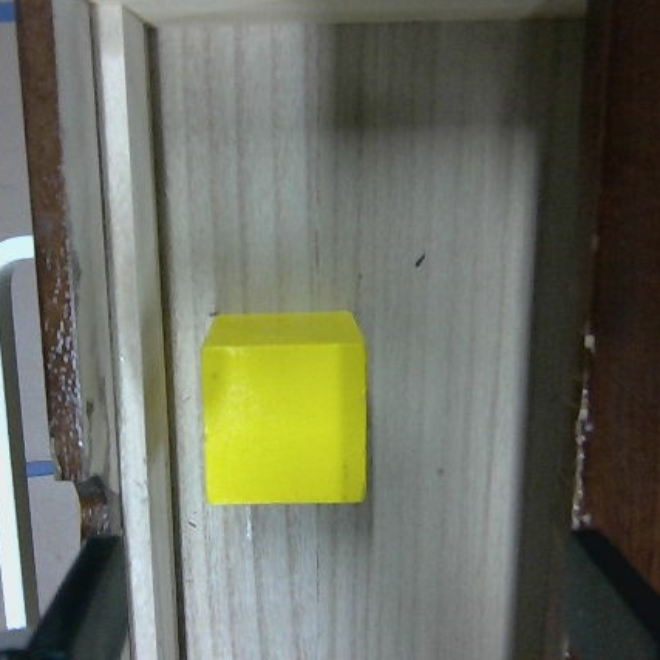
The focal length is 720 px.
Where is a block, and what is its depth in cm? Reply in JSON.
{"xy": [283, 374], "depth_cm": 21.4}
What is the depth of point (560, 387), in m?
0.26
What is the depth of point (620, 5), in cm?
16.0
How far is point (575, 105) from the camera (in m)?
0.24
